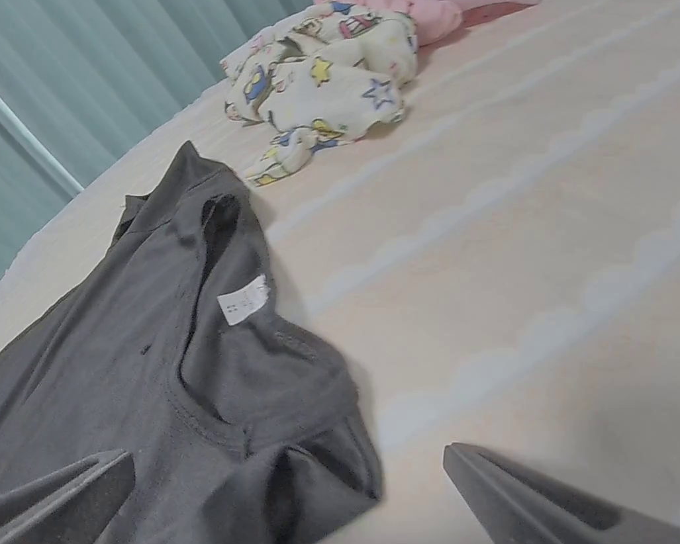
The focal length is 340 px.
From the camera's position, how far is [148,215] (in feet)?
1.06

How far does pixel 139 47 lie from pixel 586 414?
1.69 m

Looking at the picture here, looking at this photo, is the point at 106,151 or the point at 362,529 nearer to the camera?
the point at 362,529

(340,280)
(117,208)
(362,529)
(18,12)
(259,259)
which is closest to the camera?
(362,529)

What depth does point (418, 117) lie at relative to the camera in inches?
9.85

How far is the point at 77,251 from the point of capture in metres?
0.48

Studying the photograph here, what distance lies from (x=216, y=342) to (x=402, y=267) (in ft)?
0.33

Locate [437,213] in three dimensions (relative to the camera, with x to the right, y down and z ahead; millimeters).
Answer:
(50, -30, 176)

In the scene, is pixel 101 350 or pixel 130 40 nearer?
pixel 101 350

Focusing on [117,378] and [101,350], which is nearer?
[117,378]

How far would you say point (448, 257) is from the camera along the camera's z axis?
15.4cm

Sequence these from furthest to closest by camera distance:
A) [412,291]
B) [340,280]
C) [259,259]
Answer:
1. [259,259]
2. [340,280]
3. [412,291]

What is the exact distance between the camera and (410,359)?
0.13m

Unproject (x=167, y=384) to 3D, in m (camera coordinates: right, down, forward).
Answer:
(-0.090, 0.060, 0.162)

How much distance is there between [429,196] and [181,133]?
71.4cm

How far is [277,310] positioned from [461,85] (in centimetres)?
23.4

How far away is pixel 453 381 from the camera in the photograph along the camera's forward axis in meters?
0.12

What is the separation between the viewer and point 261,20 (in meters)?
1.25

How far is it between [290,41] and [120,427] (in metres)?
0.41

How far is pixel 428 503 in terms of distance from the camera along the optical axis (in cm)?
9.2

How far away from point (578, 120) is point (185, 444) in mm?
270

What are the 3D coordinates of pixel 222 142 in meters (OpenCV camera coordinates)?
(-0.163, -0.186, 0.452)

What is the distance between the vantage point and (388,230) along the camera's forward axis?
18.2 cm
